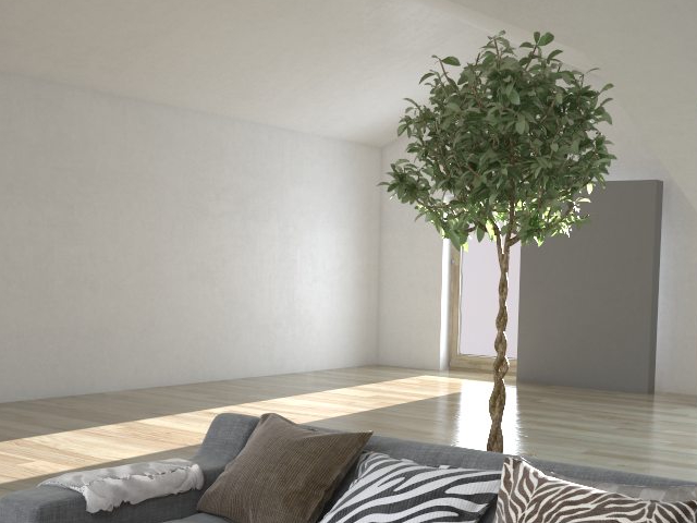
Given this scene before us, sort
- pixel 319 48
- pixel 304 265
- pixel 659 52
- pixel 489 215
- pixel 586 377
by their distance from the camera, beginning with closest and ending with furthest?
1. pixel 489 215
2. pixel 659 52
3. pixel 319 48
4. pixel 586 377
5. pixel 304 265

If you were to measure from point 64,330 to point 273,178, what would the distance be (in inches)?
120

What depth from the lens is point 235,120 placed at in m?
10.6

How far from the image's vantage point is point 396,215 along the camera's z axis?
1237 cm

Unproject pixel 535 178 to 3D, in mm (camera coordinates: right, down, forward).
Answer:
(569, -256, 2934)

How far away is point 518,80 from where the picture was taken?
294cm

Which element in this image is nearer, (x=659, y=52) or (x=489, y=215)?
(x=489, y=215)

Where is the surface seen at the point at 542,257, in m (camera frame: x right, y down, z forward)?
(2.16, -0.05, 10.64)

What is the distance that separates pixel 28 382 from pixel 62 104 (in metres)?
2.47

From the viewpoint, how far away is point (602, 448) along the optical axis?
21.7 ft

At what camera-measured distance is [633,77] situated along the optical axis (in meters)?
6.81

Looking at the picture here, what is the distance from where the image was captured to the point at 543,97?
2.98 metres

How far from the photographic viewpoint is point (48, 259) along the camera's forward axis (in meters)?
8.98

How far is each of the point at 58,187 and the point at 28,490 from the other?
21.1 feet

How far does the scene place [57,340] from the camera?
356 inches

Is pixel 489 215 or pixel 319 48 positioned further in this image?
pixel 319 48

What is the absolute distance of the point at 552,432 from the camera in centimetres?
732

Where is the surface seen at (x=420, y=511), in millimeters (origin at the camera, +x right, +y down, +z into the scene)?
(195, 684, 2604)

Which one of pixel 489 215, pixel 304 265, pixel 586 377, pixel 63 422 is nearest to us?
pixel 489 215

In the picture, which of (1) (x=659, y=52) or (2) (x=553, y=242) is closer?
(1) (x=659, y=52)

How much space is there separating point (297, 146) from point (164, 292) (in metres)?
2.49

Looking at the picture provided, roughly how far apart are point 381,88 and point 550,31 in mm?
4331

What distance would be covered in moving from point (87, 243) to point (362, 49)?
320 centimetres
